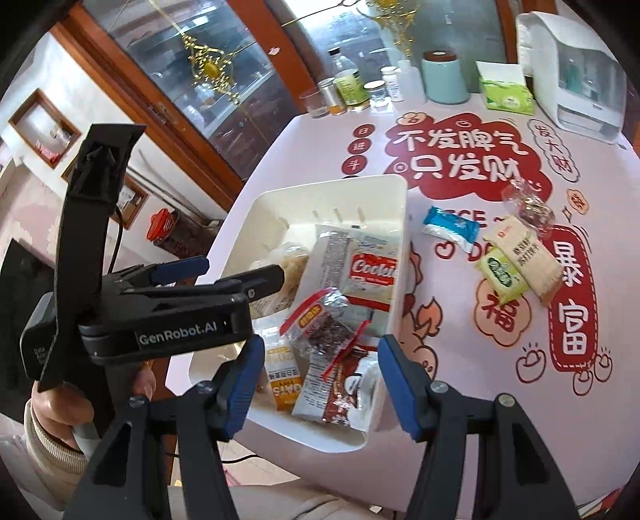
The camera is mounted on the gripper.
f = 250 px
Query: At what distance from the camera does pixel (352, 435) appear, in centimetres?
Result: Roughly 22.5 centimetres
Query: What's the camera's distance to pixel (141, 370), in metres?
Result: Roughly 0.104 metres
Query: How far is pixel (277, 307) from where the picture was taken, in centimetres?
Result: Roughly 31.0 centimetres
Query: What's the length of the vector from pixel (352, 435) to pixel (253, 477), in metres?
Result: Roughly 1.052 metres
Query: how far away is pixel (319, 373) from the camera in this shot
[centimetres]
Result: Roughly 24.6 centimetres
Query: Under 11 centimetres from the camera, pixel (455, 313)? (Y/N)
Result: N
